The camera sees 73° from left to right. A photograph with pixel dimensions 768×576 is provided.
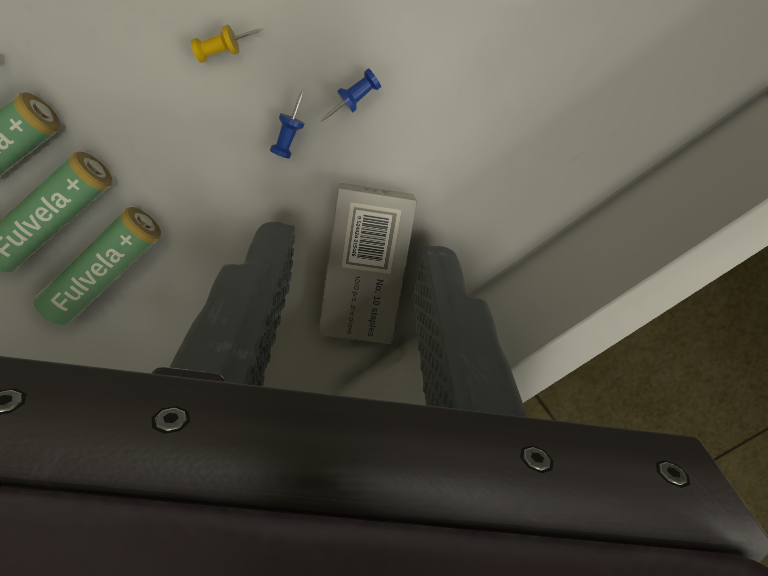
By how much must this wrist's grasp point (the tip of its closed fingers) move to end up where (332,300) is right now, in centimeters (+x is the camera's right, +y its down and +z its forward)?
(-1.0, 1.3, 2.1)

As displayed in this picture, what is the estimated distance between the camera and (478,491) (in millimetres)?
67

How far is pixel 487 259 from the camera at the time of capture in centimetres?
19.6

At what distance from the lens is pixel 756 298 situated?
2.460ft

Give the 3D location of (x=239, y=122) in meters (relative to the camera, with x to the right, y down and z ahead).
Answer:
(-0.049, -0.056, 0.176)

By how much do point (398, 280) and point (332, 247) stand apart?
2.6cm

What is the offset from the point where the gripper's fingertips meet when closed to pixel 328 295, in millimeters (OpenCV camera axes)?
(-11, 11, 20)

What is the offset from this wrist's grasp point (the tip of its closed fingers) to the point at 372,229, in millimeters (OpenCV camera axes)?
(5, -12, 13)

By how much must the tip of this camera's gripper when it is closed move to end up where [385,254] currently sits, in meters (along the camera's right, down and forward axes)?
(0.009, -0.004, 0.016)

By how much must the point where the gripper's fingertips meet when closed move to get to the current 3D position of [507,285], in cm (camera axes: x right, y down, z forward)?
(5.4, 0.7, 2.5)

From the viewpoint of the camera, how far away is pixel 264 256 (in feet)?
0.445

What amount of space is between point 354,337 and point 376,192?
53mm

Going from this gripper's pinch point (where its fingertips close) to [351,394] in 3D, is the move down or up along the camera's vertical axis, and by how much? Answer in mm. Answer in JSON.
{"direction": "down", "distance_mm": 49}

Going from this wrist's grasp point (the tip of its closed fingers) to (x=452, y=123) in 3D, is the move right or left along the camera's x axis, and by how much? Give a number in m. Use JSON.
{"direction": "right", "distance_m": 0.032}

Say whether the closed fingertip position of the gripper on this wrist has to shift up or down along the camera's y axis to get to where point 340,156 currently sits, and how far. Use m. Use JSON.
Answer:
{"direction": "up", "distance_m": 0.038}

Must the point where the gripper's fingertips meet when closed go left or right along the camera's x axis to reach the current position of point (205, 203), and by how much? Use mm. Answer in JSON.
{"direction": "left", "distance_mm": 55}

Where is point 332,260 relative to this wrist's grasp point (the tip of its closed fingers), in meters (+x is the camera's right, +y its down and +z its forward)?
(-0.009, -0.001, 0.016)

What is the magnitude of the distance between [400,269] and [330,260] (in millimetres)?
25

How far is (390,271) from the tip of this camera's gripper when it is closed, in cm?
2.2

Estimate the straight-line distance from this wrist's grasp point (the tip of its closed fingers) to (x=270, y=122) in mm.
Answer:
58
